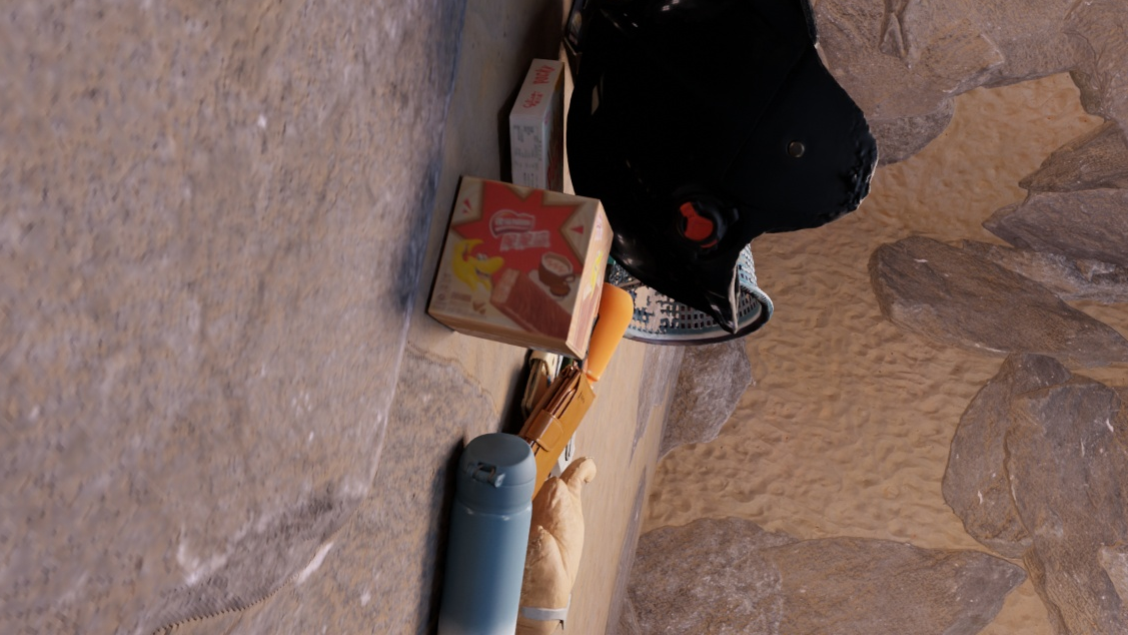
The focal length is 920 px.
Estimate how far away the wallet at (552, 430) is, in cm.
86.9
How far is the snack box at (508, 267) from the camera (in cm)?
60.4
